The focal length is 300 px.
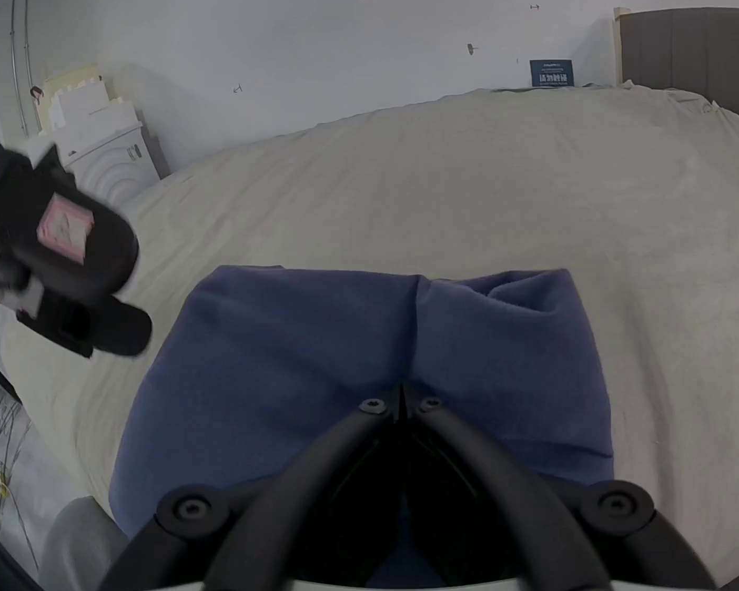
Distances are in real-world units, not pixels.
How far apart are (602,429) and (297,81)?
132.2cm

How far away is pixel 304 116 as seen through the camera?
42.09 inches

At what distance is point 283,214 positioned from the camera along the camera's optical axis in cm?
32.9

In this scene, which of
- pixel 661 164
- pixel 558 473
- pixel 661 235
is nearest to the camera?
pixel 558 473

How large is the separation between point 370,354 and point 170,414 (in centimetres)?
11.2

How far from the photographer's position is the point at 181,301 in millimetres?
248

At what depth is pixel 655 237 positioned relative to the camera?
0.149 m

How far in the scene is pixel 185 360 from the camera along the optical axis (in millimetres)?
145

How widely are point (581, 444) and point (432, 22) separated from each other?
1.210 m

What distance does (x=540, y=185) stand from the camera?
0.780 ft

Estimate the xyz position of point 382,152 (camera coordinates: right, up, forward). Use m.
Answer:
(0.015, 0.214, 0.414)

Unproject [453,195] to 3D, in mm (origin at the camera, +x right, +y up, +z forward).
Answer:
(79, 94, 263)

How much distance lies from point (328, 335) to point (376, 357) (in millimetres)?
25

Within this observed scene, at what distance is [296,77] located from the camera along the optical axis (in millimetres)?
960

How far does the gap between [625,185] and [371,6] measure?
109.7cm

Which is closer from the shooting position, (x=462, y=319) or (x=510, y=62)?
(x=462, y=319)

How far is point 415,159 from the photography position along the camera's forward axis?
35.5cm

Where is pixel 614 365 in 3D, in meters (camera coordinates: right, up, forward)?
(0.114, -0.038, 0.109)

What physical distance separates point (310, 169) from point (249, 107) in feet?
3.257

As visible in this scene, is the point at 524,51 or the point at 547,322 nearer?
the point at 547,322

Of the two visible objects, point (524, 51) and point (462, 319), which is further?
point (524, 51)

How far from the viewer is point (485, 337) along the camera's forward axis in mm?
114

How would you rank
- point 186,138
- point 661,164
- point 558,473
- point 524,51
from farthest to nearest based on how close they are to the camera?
1. point 186,138
2. point 524,51
3. point 661,164
4. point 558,473
